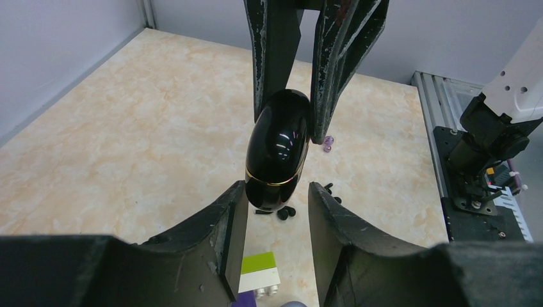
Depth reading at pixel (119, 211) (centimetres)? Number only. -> 38.4
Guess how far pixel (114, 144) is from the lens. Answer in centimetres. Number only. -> 45.9
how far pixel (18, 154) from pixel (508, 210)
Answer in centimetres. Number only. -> 79.2
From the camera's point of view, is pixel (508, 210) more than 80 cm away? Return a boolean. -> False
